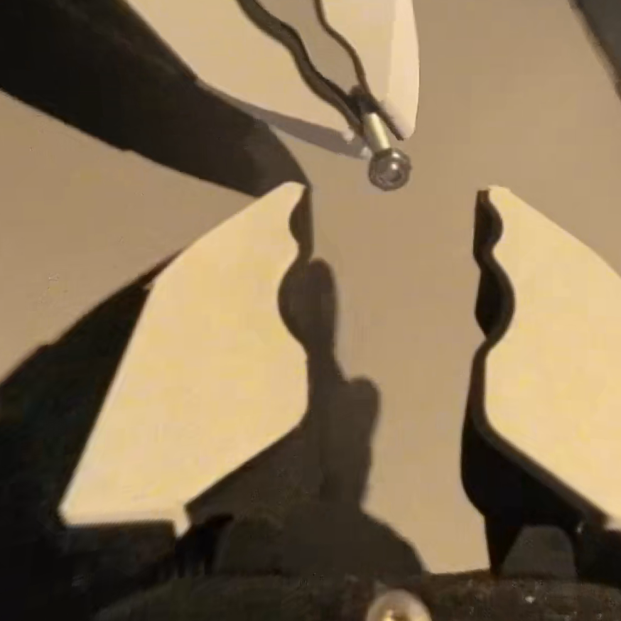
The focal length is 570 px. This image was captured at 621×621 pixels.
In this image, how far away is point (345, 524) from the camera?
176 millimetres

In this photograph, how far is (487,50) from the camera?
30.9 cm

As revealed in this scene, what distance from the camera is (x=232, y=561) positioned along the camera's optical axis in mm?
62

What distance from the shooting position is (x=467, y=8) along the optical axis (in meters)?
0.319

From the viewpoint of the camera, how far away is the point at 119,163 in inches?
7.44

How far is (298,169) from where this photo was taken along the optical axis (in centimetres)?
21.7

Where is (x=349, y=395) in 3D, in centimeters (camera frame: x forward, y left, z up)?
(19.1, -1.5, -2.5)

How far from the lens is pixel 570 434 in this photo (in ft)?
0.223

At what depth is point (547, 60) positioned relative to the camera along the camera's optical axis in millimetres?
335

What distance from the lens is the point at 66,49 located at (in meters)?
0.196
